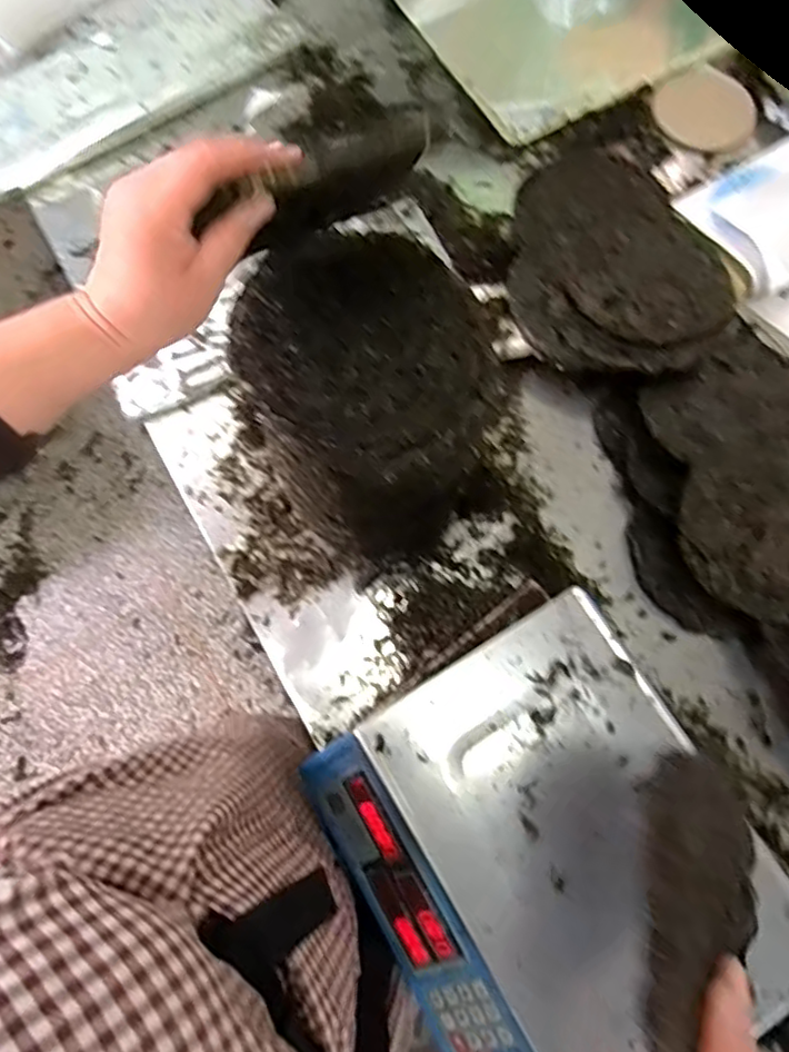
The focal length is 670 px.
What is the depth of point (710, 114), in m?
0.946
